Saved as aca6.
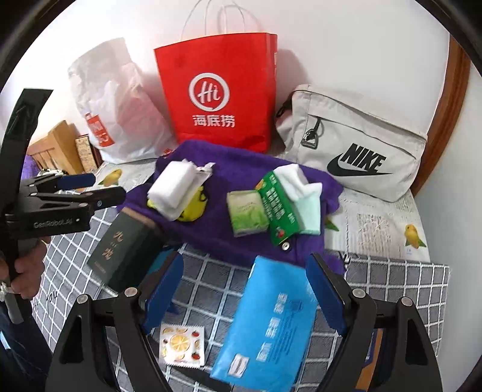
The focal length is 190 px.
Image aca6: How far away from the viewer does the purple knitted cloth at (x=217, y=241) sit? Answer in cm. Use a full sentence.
Looking through the camera, the purple knitted cloth at (x=217, y=241) is about 24.9 cm away.
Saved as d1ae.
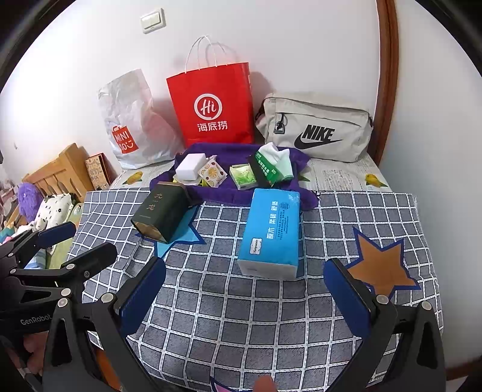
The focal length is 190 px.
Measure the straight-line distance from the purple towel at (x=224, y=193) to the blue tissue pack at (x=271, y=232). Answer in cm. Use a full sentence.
The real-world distance between the purple towel at (x=224, y=193) and the blue tissue pack at (x=271, y=232) is approximately 15.8 cm.
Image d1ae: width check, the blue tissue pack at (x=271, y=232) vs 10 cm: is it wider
no
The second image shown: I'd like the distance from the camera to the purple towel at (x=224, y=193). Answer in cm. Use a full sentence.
From the lens, the purple towel at (x=224, y=193) is about 39.5 cm away.
